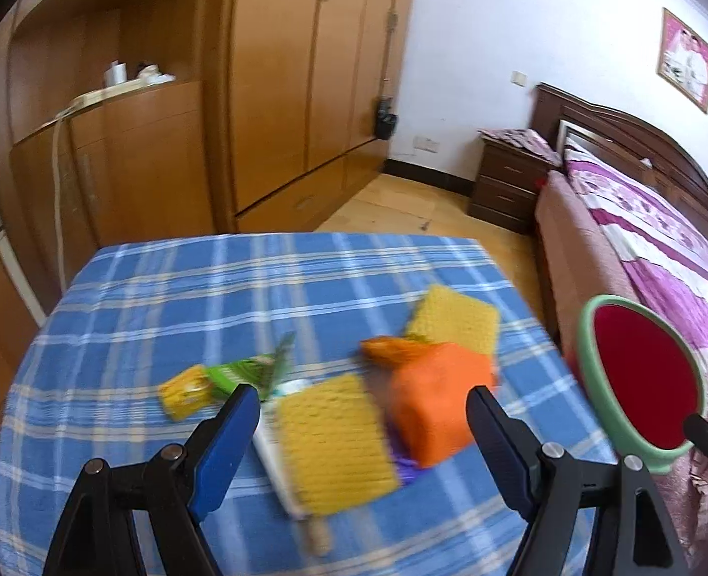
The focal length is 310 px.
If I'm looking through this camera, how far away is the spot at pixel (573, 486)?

It's roughly 4.9 centimetres from the lens.

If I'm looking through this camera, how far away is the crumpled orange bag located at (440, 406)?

It's roughly 16.3 centimetres from the lens.

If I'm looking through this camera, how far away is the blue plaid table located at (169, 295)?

It's roughly 28.5 centimetres from the lens.

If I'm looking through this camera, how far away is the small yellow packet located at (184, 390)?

It's roughly 19.2 centimetres from the lens.

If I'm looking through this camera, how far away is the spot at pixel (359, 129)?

It's roughly 145.5 centimetres from the lens.

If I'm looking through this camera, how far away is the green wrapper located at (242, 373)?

It's roughly 20.5 centimetres from the lens.

